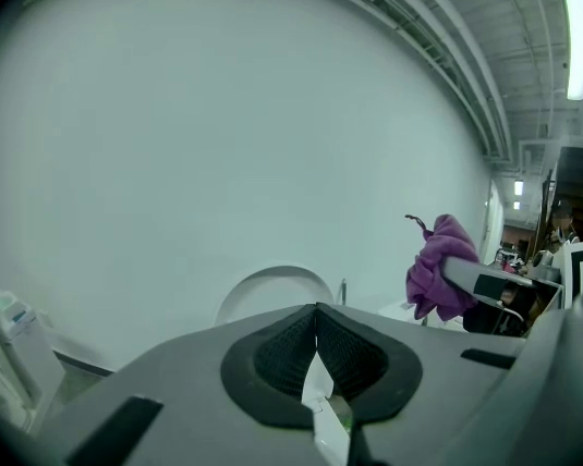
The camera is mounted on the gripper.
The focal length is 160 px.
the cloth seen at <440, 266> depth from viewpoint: 14 centimetres
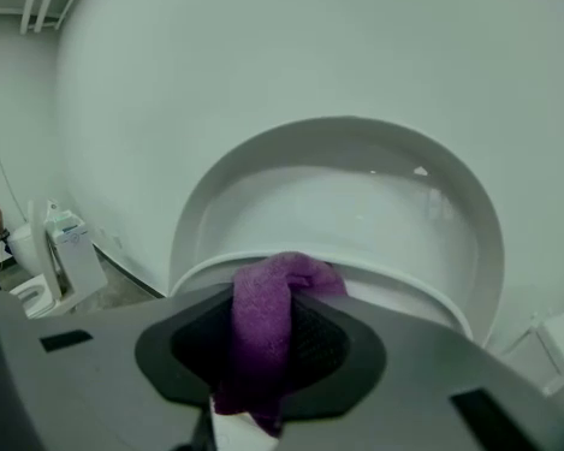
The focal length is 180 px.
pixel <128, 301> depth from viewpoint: 102 centimetres
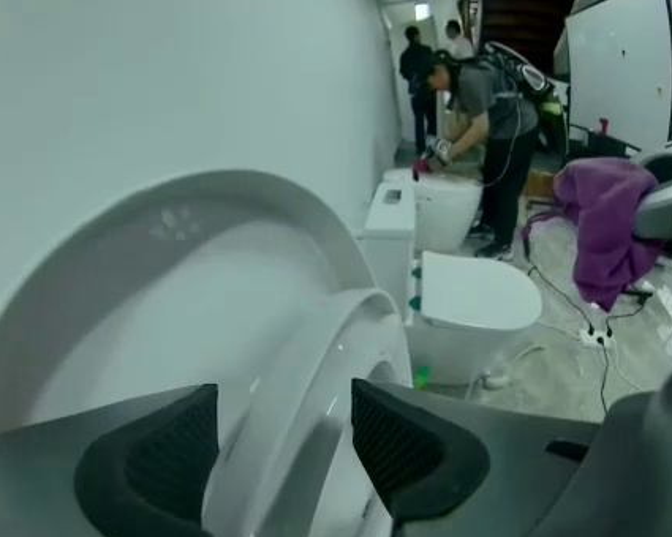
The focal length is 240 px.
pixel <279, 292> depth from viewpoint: 21 centimetres
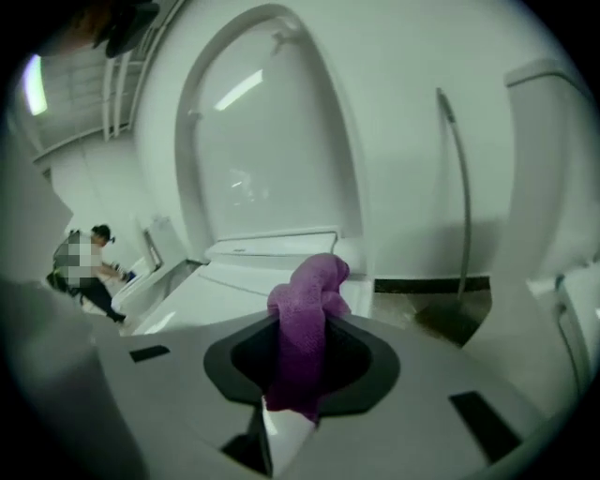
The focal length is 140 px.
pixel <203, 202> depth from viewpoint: 31 centimetres
